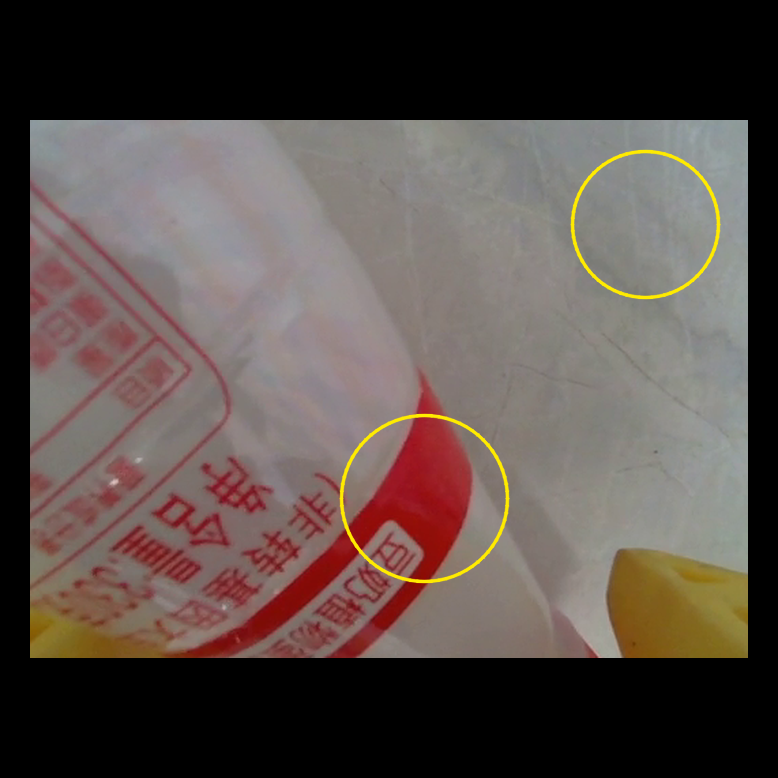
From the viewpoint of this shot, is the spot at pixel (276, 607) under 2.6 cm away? No
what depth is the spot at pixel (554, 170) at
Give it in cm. 10.1 cm
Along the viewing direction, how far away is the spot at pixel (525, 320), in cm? 10.4 cm
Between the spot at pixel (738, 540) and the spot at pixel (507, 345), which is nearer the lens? The spot at pixel (507, 345)
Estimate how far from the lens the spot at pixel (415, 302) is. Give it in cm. 9.8 cm
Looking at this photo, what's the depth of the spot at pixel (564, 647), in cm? 10.0 cm
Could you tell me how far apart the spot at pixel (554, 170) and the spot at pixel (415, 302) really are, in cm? 3.7 cm
